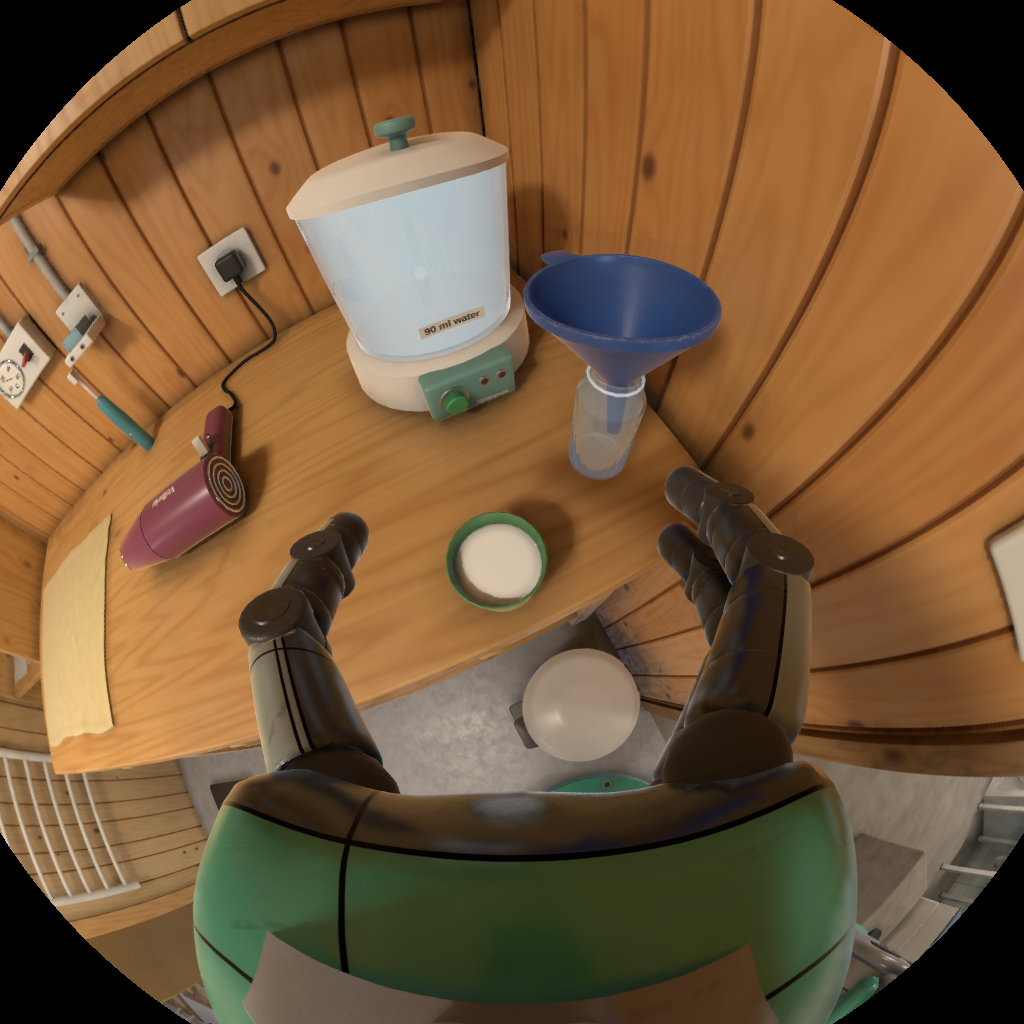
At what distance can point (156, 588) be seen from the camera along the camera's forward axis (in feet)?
0.98

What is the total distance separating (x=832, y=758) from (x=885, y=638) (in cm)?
19.0

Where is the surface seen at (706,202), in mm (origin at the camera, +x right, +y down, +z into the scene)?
(141, -225, 169)

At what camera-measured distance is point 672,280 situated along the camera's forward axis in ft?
0.62

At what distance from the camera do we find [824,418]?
18.0cm

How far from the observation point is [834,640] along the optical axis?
0.23m

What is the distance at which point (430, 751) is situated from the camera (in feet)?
3.08

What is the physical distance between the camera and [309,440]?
364 millimetres

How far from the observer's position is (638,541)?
0.963ft

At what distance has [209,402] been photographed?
42.4cm

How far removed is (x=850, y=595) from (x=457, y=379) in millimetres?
390

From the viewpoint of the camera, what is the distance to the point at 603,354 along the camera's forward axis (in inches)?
6.54

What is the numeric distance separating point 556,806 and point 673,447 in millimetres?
350

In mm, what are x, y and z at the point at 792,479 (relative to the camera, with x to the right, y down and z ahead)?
(226, -26, 232)

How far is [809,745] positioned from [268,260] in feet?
3.18

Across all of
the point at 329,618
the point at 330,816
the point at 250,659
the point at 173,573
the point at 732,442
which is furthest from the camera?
the point at 173,573

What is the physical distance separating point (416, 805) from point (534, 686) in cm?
73.4

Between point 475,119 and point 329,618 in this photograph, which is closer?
point 329,618

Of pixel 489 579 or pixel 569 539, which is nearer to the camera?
pixel 489 579

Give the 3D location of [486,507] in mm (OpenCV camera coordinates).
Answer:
(-22, -4, 315)

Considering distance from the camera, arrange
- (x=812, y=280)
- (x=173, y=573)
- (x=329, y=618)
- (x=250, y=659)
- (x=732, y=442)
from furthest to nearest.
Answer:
1. (x=173, y=573)
2. (x=732, y=442)
3. (x=812, y=280)
4. (x=329, y=618)
5. (x=250, y=659)

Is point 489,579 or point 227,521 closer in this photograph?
point 489,579

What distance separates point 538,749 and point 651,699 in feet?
1.20
